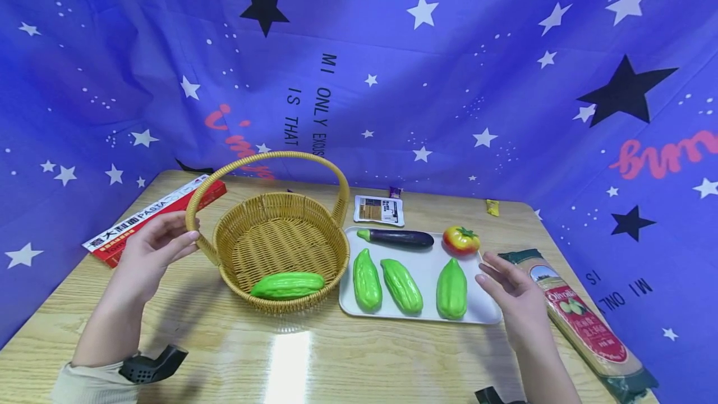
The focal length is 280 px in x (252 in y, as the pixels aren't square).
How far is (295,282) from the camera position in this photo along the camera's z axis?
1.536ft

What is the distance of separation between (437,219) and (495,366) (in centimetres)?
34.9

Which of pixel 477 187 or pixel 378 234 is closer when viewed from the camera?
pixel 378 234

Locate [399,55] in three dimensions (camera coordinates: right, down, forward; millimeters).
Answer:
(82, -259, 438)

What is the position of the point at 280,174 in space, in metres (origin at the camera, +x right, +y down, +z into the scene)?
(-0.175, -0.081, 0.716)

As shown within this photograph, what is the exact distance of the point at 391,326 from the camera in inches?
19.10

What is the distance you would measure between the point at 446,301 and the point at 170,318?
0.466m

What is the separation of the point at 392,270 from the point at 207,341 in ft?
1.096

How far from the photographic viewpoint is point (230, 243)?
55.6cm

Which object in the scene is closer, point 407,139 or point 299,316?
point 299,316

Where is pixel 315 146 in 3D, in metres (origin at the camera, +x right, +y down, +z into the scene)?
(-0.070, -0.135, 0.605)

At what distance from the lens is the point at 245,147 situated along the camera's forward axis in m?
0.597

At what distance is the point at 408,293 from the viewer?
48.4 centimetres

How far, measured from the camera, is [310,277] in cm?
48.1

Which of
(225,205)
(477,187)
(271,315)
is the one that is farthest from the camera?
(477,187)

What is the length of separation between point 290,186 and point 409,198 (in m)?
0.326

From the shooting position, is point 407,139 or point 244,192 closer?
point 407,139

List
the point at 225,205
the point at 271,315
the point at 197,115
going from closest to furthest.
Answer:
the point at 271,315 → the point at 197,115 → the point at 225,205

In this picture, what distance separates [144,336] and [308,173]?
18.44 inches

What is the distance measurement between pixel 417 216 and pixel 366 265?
0.248 m

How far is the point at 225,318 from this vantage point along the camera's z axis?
0.464 metres

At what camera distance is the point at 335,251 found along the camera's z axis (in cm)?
57.3

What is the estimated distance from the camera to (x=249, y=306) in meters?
0.485
